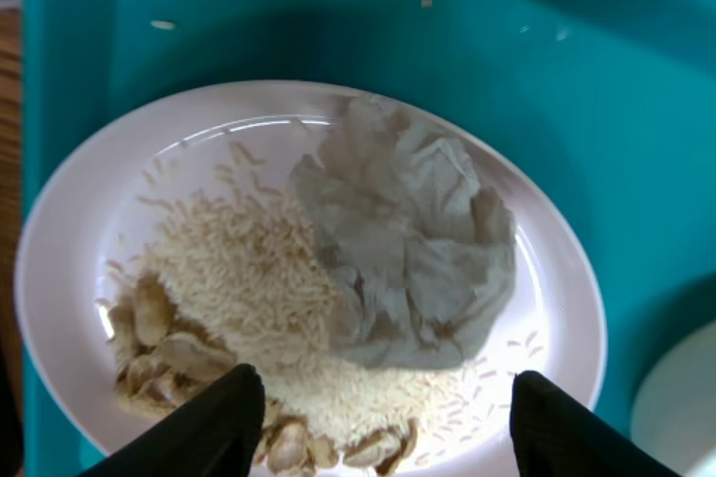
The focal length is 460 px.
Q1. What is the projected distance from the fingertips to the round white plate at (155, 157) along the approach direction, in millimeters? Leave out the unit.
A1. 54

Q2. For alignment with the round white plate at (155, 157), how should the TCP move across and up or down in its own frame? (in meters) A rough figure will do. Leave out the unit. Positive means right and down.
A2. (-0.07, -0.03)

